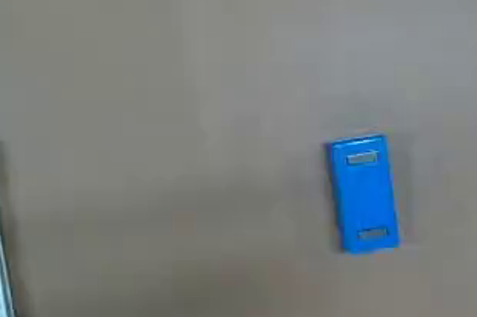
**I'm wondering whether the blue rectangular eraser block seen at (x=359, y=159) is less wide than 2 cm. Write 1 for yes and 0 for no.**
0

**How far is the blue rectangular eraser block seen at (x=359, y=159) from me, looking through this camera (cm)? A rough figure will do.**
Around 56 cm.

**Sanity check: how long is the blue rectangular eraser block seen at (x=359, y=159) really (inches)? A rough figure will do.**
I'd guess 4 in.

